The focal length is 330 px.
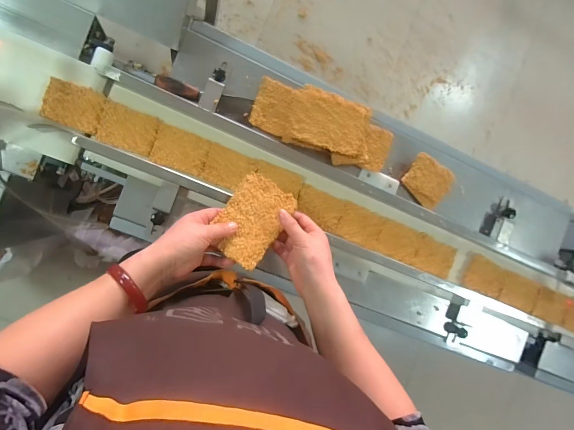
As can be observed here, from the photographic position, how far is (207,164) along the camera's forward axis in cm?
56.3

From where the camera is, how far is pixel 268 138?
1.951ft

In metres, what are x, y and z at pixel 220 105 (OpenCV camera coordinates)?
(-0.118, -0.190, 0.568)

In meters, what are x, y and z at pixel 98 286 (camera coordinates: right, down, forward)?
(-0.215, 0.081, 0.357)

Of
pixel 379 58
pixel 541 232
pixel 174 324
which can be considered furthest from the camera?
pixel 379 58

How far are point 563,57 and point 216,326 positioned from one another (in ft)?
6.020

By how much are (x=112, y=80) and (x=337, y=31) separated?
3.620 feet

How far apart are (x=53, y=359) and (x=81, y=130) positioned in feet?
1.186

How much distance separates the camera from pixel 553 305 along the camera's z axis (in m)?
0.780

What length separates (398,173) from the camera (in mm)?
679

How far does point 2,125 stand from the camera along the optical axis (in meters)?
0.479

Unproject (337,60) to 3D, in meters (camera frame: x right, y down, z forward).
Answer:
(0.196, -0.623, 1.384)

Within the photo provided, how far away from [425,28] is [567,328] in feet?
4.012

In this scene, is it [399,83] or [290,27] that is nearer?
[290,27]

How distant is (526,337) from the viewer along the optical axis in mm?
771

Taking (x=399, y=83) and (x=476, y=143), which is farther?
(x=476, y=143)

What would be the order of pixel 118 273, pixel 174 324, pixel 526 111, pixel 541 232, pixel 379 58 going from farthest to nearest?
1. pixel 526 111
2. pixel 379 58
3. pixel 541 232
4. pixel 118 273
5. pixel 174 324

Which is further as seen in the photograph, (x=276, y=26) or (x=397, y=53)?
(x=397, y=53)

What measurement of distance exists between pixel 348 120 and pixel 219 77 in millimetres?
233

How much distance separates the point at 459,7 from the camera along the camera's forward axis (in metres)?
1.503

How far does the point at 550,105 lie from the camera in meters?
1.585

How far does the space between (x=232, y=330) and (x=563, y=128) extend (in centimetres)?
190.2

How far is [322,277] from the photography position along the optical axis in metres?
0.458
